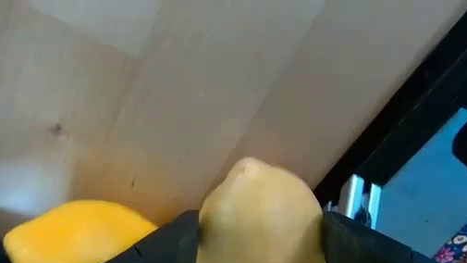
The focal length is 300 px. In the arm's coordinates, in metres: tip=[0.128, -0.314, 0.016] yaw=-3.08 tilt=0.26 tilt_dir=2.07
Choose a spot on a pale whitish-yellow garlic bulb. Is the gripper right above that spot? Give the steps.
Pale whitish-yellow garlic bulb: at (263, 235)
Where the gripper would land: (251, 222)
Offset right in the image ≈ 0.001 m
Offset up in the image ≈ 0.002 m
Image right, in the arm's axes = (cos(yaw), sin(yaw)) = (cos(-3.08), sin(-3.08)) = (-0.998, -0.062)
Image up, in the arm's axes = (-sin(yaw), cos(yaw)) = (0.062, -0.998)
Move = offset right × image right + offset up × image up = 0.001 × (-0.998, -0.062) + 0.002 × (0.062, -0.998) = (-0.001, -0.002) m
New position = tip + move = (0.128, -0.314) + (-0.001, -0.002) = (0.127, -0.316) m
Length of the move = √((-0.001)² + (-0.002)²) = 0.002 m
Lined up (within 0.02 m)? 0.002 < 0.02, so yes
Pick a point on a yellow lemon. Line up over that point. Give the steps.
Yellow lemon: at (73, 234)
Where the gripper would land: (251, 222)
Offset right in the image ≈ -0.064 m
Offset up in the image ≈ -0.002 m
Image right, in the arm's axes = (cos(yaw), sin(yaw)) = (cos(-3.08), sin(-3.08)) = (-0.998, -0.062)
Image up, in the arm's axes = (-sin(yaw), cos(yaw)) = (0.062, -0.998)
Move = offset right × image right + offset up × image up = -0.064 × (-0.998, -0.062) + (-0.002) × (0.062, -0.998) = (0.064, 0.006) m
New position = tip + move = (0.128, -0.314) + (0.064, 0.006) = (0.192, -0.308) m
Length of the move = √(0.064² + 0.006²) = 0.064 m
Lined up to begin with (within 0.02 m)? 0.064 ≥ 0.02, so no
